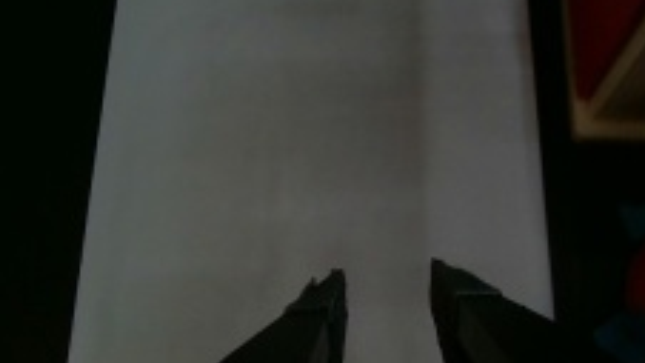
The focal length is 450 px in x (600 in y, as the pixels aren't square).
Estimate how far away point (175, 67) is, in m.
0.291
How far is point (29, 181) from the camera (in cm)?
27.6
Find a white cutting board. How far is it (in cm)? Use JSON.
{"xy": [275, 118], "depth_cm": 28.2}
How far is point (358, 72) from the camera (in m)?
0.288
